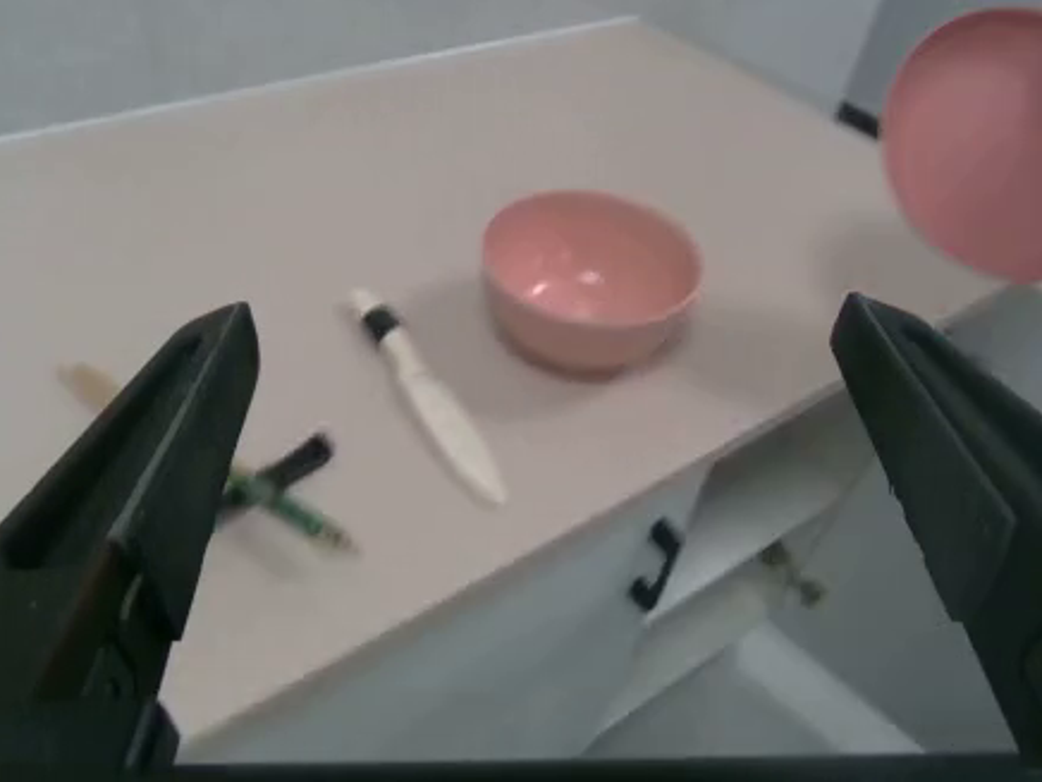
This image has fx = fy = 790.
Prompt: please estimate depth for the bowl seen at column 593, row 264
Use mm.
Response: 564 millimetres

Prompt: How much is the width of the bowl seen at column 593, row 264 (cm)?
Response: 14.1 centimetres

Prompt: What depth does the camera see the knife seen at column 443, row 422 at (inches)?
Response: 18.1 inches

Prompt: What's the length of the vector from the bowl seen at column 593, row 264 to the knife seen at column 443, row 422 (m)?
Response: 0.180 metres

